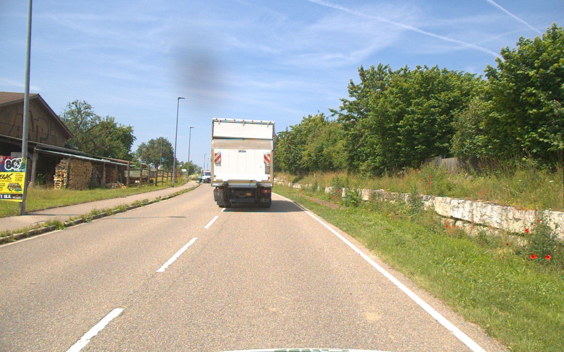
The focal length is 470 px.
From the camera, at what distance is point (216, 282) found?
6759 mm

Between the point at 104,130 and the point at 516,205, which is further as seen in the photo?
the point at 104,130

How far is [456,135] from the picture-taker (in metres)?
17.4

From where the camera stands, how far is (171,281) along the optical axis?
671 centimetres

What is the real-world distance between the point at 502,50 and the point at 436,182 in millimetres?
4510

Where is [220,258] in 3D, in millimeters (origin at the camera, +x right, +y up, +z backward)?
(-1195, -1484, -8611)

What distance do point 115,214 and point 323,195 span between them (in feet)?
64.0

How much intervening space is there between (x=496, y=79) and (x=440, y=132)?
843 centimetres

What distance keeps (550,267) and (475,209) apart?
161 inches

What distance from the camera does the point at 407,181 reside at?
18.9 m

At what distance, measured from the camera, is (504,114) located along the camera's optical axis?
41.3ft

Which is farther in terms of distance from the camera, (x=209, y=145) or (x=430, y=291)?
(x=209, y=145)

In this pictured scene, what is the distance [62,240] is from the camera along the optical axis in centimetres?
1035

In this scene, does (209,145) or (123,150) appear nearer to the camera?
(209,145)

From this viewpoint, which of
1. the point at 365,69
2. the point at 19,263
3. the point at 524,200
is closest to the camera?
the point at 19,263

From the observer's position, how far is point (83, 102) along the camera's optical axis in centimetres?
5731

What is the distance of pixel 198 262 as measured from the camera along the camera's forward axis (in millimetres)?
8227

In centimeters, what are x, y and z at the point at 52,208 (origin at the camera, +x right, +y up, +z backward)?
(-787, -112, -1592)

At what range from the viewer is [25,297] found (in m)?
5.75

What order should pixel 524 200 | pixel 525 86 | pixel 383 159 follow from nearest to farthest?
1. pixel 524 200
2. pixel 525 86
3. pixel 383 159

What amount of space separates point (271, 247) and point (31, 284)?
15.8 feet

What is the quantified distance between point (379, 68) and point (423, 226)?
19830mm

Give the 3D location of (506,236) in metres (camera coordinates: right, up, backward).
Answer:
(4.52, -1.25, -9.75)
